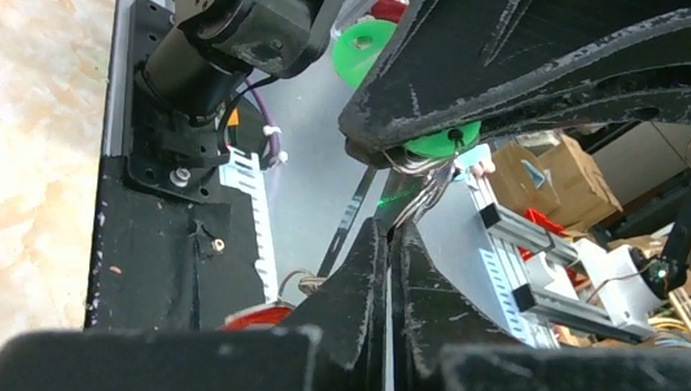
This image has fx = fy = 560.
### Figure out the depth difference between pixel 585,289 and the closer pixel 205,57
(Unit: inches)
20.3 in

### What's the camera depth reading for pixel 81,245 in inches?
12.8 in

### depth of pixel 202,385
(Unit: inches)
1.3 in

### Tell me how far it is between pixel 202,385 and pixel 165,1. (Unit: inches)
21.0 in

